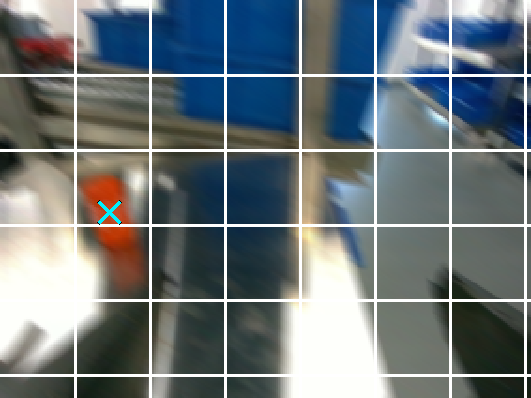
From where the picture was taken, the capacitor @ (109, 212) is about seventeen inches away.
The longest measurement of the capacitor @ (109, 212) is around four inches.
